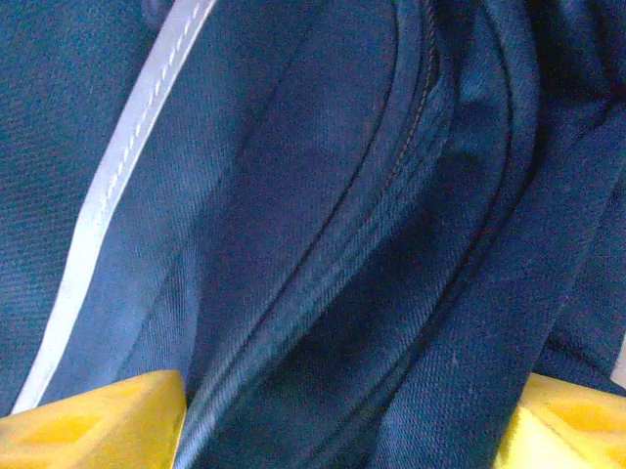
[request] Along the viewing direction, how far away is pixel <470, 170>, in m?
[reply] It's about 0.087m away.
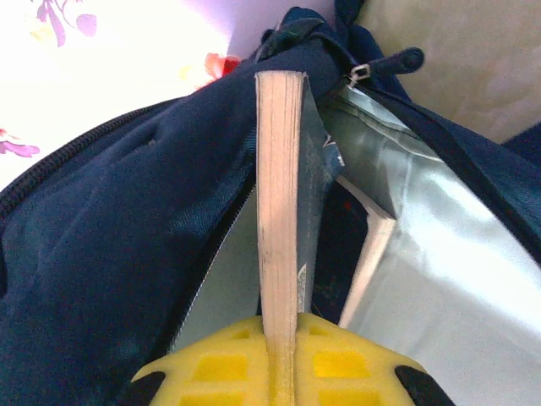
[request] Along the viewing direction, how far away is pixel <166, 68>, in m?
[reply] It's about 0.370m away.
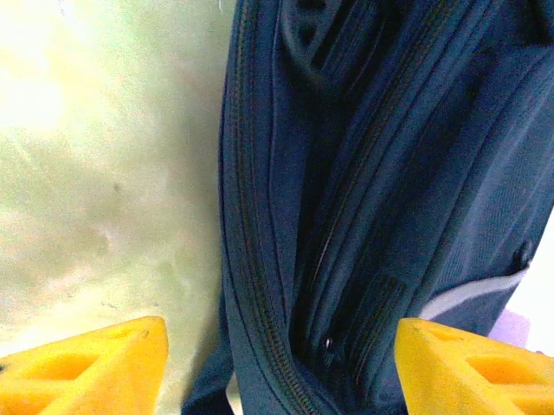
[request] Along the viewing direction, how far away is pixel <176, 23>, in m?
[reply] It's about 0.101m away.
